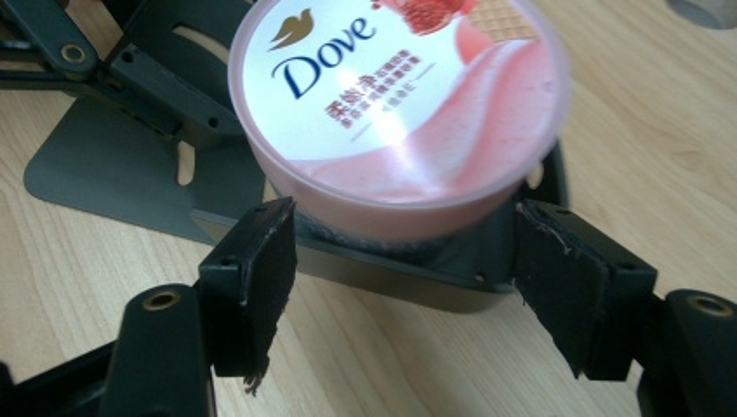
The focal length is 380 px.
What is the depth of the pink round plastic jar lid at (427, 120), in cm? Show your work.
True size ≈ 7.7 cm
Endpoints: (242, 120), (562, 120)
Size in pixels = 562 − 242 = 320 px
Depth = focal length × true size ÷ size in pixels = 380 × 7.7 ÷ 320 = 9.1 cm
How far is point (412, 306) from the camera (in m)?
0.152
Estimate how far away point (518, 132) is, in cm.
9.5
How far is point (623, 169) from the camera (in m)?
0.180
